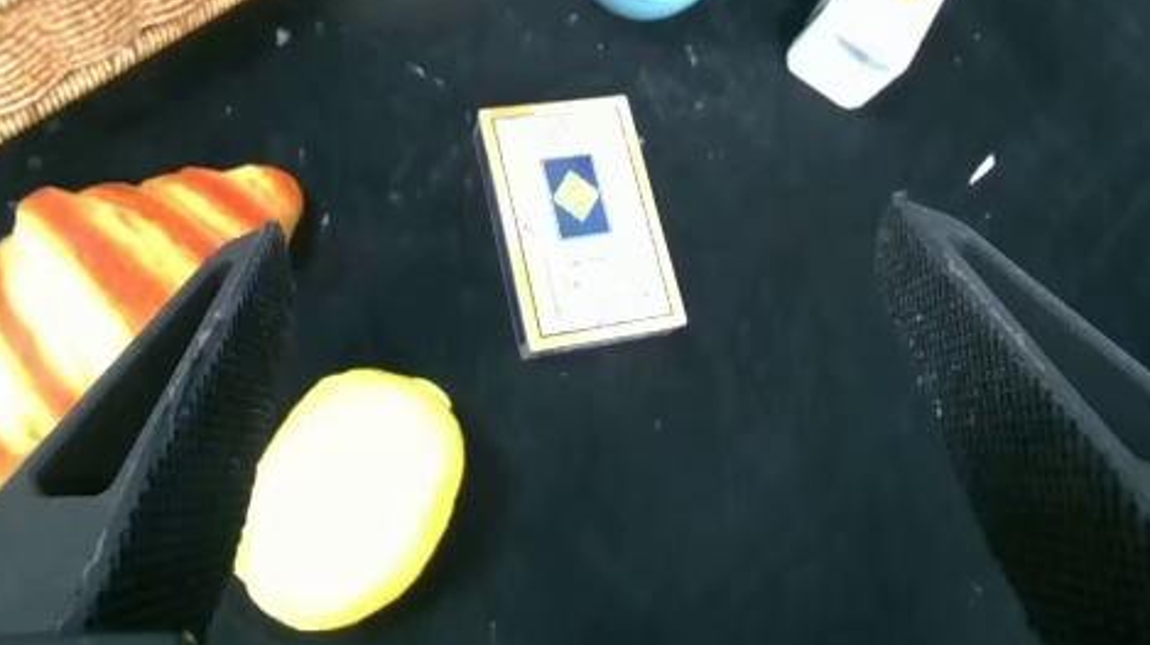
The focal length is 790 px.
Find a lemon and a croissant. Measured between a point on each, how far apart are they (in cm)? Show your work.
Lemon: at (364, 462), depth ≈ 22.4 cm
Croissant: at (106, 246), depth ≈ 23.5 cm
Difference across the image ≈ 10.0 cm
Depth difference = 23.5 - 22.4 = 1.1 cm
Straight-line distance = √(difference across the image² + depth difference²) = √(10.0² + 1.1²) = 10.1 cm
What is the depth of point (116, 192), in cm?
25.1
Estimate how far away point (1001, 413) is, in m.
0.091
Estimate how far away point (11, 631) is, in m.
0.059
